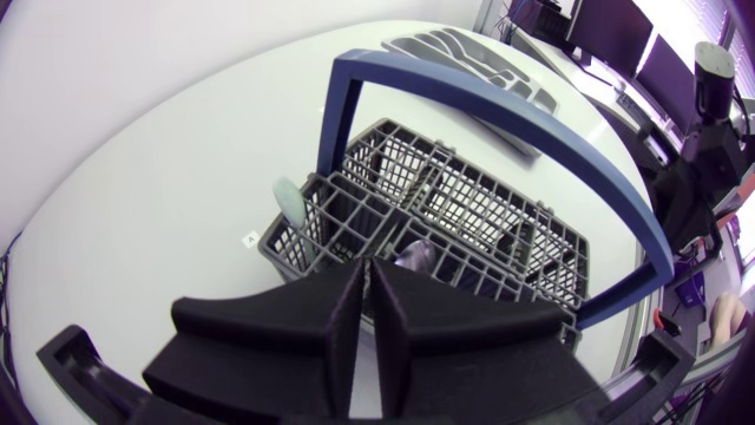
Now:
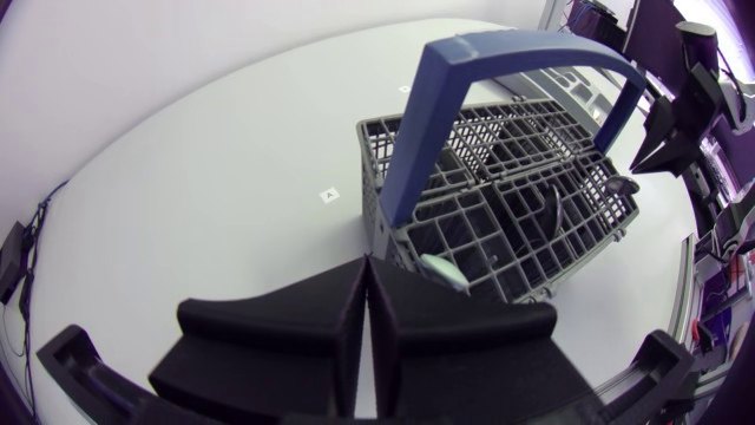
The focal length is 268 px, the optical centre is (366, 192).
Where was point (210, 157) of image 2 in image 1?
[140, 205]
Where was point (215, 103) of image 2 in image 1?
[141, 143]
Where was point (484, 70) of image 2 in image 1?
moved
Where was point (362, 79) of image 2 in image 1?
[282, 103]
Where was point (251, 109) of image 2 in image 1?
[174, 148]
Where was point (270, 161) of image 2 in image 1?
[193, 206]
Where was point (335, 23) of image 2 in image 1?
[259, 40]
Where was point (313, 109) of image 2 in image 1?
[232, 143]
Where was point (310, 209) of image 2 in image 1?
[233, 256]
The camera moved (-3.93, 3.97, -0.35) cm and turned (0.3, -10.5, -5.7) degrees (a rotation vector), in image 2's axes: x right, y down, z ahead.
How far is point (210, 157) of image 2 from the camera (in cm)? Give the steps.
Match in image 1: (140, 205)
Lens distortion: too large to triangulate
Depth ≈ 31.9 cm
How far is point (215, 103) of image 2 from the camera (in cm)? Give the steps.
Match in image 1: (141, 143)
Lens distortion: too large to triangulate
Depth ≈ 39.0 cm
